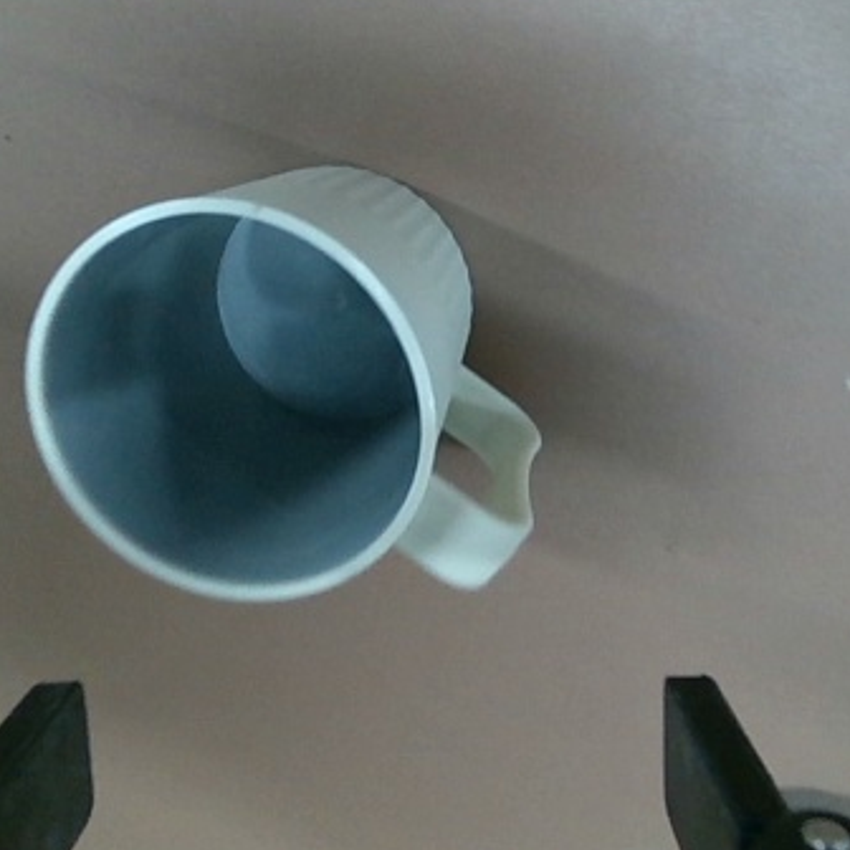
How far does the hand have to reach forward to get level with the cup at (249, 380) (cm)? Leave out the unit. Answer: 12.4
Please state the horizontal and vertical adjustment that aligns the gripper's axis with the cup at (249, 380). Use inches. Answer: left 1.7; up 1.3
